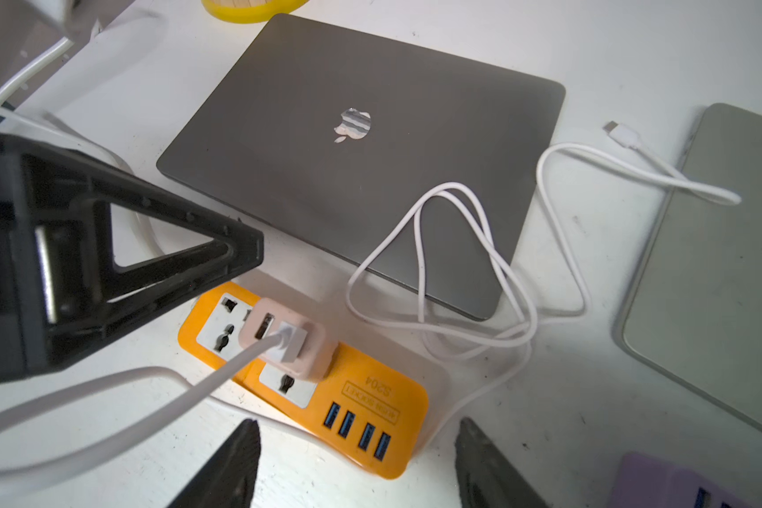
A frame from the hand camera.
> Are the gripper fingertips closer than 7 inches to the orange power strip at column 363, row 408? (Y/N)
Y.
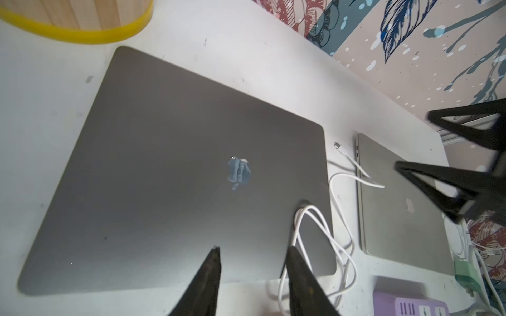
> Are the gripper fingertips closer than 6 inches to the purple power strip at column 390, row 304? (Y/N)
N.
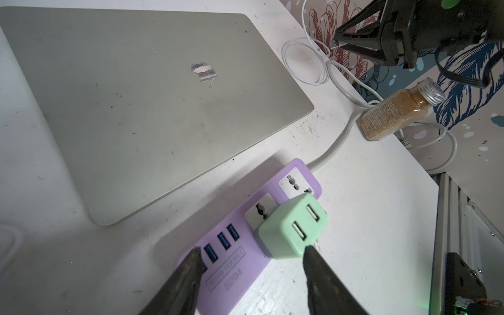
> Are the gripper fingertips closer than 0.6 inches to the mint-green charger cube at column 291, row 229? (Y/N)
N.
